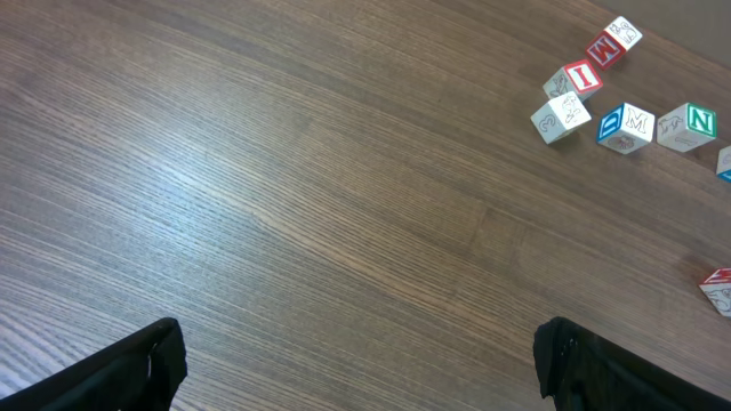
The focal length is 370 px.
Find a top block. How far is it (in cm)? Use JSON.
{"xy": [620, 35], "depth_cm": 35.3}
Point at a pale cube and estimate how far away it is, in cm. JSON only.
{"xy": [560, 118], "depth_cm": 31.5}
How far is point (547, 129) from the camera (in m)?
0.331
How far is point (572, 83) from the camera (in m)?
0.327
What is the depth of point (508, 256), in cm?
30.1
